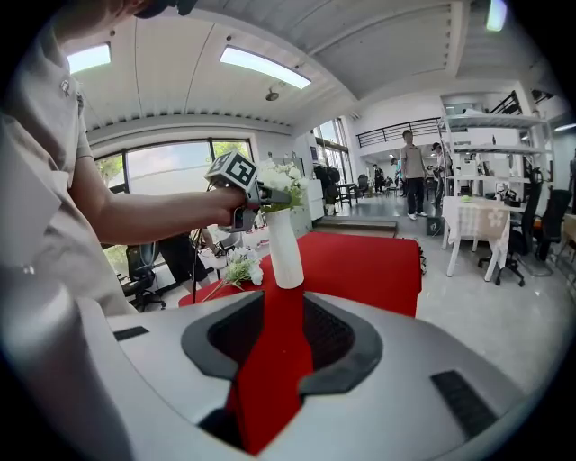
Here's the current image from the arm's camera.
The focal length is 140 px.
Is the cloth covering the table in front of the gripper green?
No, it is red.
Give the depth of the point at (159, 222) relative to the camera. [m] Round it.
The depth is 0.18 m.
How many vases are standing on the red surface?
One vase
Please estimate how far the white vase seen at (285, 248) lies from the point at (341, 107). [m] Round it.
It's about 3.40 m.
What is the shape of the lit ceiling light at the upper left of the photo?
Rectangular
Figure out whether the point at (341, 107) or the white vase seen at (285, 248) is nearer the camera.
Going with the white vase seen at (285, 248).
